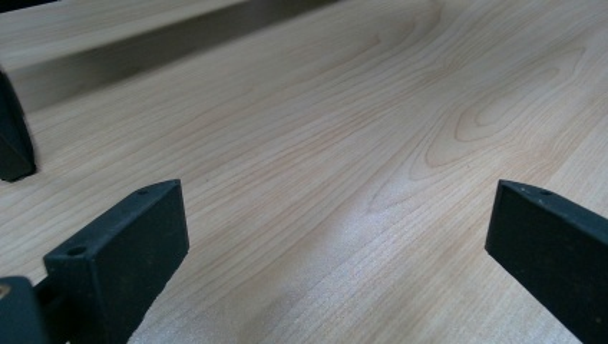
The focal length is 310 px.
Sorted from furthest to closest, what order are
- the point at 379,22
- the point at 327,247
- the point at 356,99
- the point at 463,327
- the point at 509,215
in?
1. the point at 379,22
2. the point at 356,99
3. the point at 327,247
4. the point at 463,327
5. the point at 509,215

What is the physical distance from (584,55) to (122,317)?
0.47 metres

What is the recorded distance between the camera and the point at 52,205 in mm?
209

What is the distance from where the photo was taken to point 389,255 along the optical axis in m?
0.18

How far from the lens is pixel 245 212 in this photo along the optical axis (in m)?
0.20

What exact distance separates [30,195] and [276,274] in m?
0.19

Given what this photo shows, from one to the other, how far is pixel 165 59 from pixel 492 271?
0.37 metres

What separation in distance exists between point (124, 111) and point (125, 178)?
3.68 inches

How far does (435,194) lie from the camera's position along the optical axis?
8.13 inches

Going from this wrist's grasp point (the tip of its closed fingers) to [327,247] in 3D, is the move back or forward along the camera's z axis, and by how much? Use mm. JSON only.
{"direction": "forward", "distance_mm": 68}

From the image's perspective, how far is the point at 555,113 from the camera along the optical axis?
0.870 feet

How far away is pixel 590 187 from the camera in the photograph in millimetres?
206

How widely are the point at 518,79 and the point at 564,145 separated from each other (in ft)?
0.33

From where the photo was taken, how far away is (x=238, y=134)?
258 millimetres

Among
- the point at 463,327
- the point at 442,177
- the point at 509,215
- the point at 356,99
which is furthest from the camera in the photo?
the point at 356,99

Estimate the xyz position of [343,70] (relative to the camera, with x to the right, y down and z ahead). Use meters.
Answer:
(0.041, -0.107, 0.328)

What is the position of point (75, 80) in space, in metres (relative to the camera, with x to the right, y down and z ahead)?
(-0.244, -0.098, 0.329)

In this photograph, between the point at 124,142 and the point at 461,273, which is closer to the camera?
the point at 461,273

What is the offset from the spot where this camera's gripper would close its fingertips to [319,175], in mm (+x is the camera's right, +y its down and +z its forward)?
(1, -5, 109)

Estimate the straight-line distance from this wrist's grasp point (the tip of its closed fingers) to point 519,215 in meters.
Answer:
0.06

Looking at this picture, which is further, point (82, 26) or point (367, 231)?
point (82, 26)

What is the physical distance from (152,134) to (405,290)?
22.6cm

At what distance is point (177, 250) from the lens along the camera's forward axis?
0.09 m

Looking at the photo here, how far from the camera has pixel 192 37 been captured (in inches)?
15.67

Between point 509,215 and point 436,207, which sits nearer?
point 509,215

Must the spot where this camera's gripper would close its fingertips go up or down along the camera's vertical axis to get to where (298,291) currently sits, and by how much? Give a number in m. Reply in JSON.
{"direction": "down", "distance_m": 0.055}

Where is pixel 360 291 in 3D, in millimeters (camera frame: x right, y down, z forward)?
(30, 62, 162)
